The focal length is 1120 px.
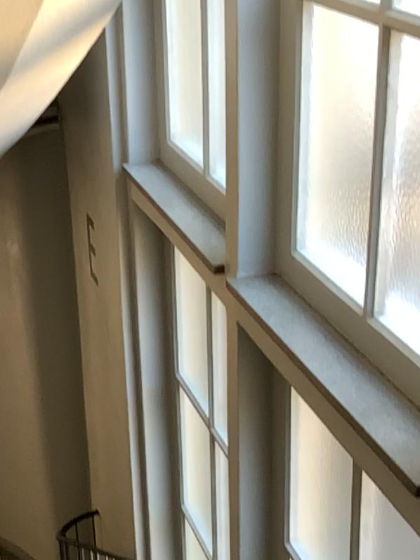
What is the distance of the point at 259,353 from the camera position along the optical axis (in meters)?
4.30

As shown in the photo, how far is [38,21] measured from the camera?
3641mm

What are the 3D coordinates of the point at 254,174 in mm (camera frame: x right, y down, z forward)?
(154, -372, 4111)

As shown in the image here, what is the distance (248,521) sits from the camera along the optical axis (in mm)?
4712

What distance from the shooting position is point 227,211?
4.54 metres

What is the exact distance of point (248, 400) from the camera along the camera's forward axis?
4.66 meters

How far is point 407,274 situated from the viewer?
3.28 metres

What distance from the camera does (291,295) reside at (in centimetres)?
404

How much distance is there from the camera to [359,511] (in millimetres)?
3715

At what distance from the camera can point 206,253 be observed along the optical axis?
4850 millimetres
